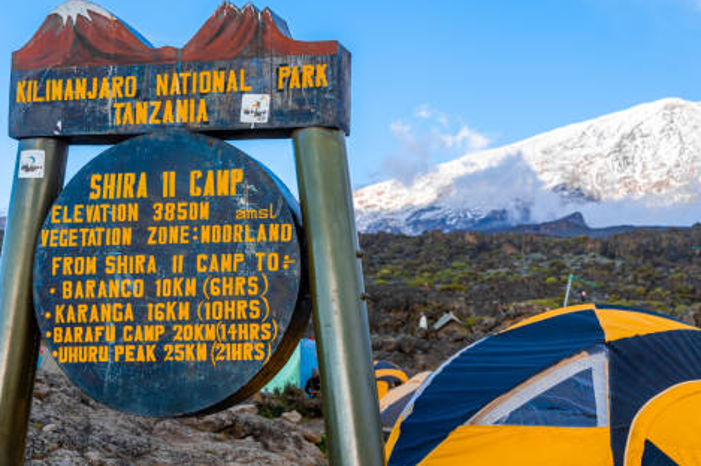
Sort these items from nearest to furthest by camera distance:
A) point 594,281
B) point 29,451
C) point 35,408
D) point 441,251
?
1. point 29,451
2. point 35,408
3. point 594,281
4. point 441,251

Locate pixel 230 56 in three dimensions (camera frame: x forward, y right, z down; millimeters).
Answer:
(4483, -643, -952)

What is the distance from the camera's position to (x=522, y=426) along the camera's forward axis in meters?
5.15

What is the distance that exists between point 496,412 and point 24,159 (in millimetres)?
3233

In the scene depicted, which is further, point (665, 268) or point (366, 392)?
point (665, 268)

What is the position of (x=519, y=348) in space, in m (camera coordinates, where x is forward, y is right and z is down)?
(5.76, 1.17, 0.80)

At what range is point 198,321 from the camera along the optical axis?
4.17 metres

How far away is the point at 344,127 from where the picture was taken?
14.5 ft

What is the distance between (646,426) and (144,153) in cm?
318

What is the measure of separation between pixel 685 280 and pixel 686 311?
14.8 meters

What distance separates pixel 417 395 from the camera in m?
6.05

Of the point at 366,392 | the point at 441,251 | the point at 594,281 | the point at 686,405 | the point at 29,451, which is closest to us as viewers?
the point at 366,392

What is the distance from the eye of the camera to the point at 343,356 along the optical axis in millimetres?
4001

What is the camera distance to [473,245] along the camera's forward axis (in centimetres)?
6510

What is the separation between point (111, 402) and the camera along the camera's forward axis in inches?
166

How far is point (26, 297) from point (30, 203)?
0.53 metres

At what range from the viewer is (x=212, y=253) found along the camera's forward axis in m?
4.22

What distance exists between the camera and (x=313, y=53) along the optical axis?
14.3ft

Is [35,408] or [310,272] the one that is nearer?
[310,272]

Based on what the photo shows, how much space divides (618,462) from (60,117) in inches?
144

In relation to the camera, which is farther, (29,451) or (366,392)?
(29,451)

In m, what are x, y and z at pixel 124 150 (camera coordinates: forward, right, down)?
(4.48, -1.21, -0.45)

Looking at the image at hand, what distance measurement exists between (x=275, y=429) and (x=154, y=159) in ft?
22.4
